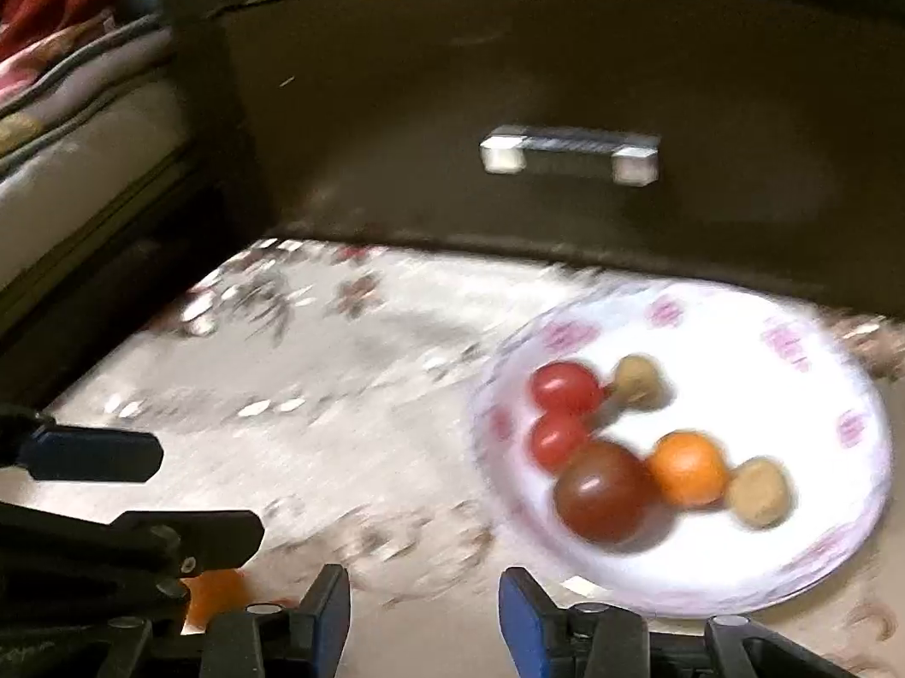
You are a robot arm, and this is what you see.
Query: Tapping the round brown fruit located at column 605, row 494 on its right edge sends it which way, toward the centre or away from the centre of the image?
Result: Toward the centre
Query: After spinning the image a full circle, would the smaller orange located at column 686, row 463 lie right or left of centre?
Result: Right
